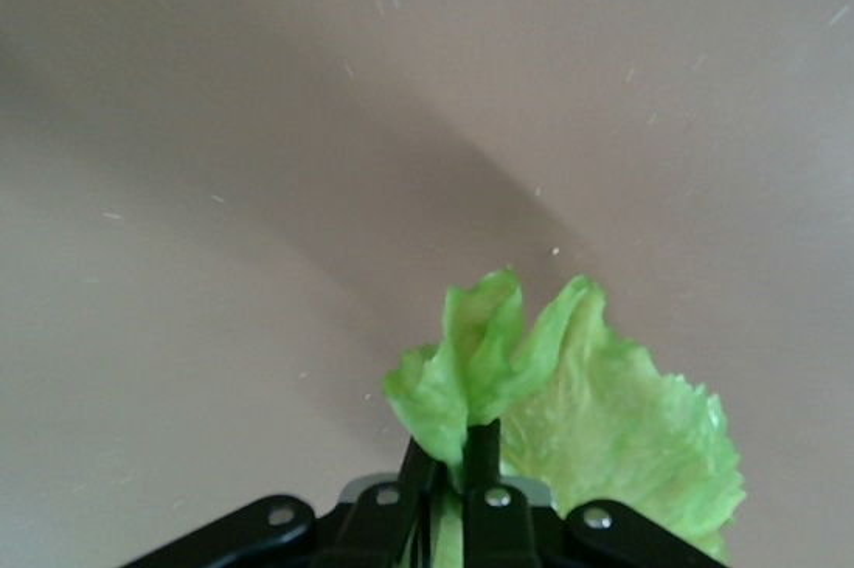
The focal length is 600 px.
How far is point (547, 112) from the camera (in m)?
0.182
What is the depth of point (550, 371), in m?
0.155
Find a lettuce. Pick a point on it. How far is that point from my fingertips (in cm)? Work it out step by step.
Where the fingertips would meet: pixel (461, 454), depth: about 16.4 cm
Lettuce: pixel (595, 426), depth: about 15.7 cm
Forward = object depth - fingertip depth = 15.7 - 16.4 = -0.7 cm
Right of the fingertips: about 3.5 cm
Down from the fingertips: about -1.0 cm
Straight-line distance = sqrt(forward^2 + right^2 + down^2) = sqrt((-0.7)^2 + 3.5^2 + (-1.0)^2) = 3.7 cm
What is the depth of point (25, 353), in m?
0.247
